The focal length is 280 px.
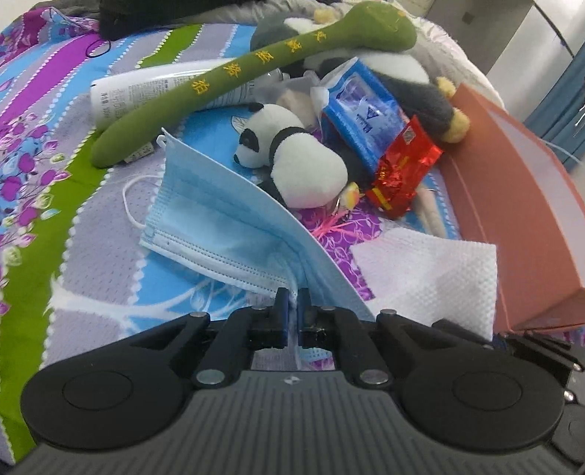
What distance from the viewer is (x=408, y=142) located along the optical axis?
0.820 feet

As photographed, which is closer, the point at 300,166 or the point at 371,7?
the point at 300,166

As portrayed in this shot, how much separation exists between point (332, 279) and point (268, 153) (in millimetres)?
128

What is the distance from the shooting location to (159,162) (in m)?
0.22

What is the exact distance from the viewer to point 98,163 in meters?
0.20

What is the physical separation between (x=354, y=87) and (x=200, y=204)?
189 mm

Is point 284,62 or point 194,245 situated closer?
point 194,245

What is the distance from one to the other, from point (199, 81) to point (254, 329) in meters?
0.23

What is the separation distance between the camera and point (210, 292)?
0.18m

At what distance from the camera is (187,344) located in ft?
0.25

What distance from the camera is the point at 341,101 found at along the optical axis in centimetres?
24.1

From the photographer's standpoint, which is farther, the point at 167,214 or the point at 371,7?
the point at 371,7

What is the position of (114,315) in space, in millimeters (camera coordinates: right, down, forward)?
(-113, 50, 144)

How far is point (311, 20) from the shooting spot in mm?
288

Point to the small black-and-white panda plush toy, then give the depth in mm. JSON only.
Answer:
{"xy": [293, 160], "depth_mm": 199}

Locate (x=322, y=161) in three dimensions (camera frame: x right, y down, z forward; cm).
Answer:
(2.2, -5.6, 20.0)

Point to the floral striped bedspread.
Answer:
(42,119)

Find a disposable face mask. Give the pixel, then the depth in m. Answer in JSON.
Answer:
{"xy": [220, 216], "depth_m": 0.161}

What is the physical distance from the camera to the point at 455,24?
1.31m

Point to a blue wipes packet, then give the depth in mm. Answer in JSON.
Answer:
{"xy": [362, 112], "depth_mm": 248}

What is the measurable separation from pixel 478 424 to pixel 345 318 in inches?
2.48

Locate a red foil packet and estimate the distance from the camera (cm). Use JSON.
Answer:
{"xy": [402, 167], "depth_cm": 25.4}
